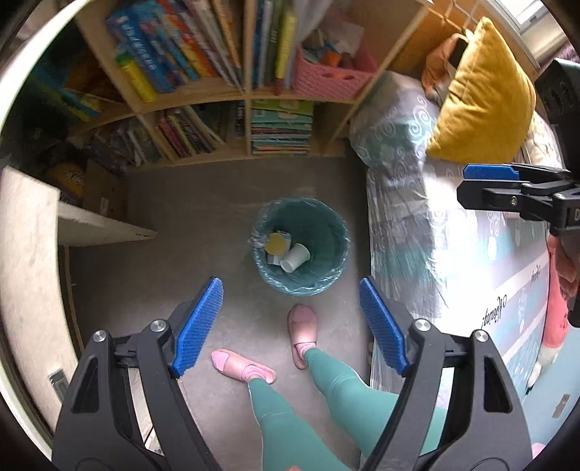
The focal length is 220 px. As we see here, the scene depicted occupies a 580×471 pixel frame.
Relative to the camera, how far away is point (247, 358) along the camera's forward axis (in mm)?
711

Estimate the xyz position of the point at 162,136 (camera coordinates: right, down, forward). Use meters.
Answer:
(-0.402, -0.279, 0.571)

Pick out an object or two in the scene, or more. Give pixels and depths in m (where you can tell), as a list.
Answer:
- yellow pillow [482,97]
- bed [452,236]: 0.425 m
- yellow round lid [276,242]: 0.723 m
- wooden bookshelf [250,90]: 0.444 m
- teal trash bin [319,279]: 0.560 m
- white paper cup [295,256]: 0.722 m

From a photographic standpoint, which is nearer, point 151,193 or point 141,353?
point 141,353

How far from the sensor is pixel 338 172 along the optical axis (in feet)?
2.876

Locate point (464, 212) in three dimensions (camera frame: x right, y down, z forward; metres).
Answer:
(0.427, -0.036, 0.431)

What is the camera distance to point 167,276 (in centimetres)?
70.3

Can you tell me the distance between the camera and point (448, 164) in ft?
1.429

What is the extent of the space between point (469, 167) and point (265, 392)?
0.649 meters

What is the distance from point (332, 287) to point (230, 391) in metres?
0.587

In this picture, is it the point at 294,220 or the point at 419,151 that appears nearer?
the point at 419,151

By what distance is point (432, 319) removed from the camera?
0.424m

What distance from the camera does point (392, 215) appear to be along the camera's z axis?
585 millimetres

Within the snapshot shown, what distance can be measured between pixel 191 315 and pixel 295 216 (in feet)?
1.901

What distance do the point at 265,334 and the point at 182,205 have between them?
0.562 m

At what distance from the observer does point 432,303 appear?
43.0 cm

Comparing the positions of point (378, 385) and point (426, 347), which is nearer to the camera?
point (426, 347)

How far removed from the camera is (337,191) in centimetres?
86.7
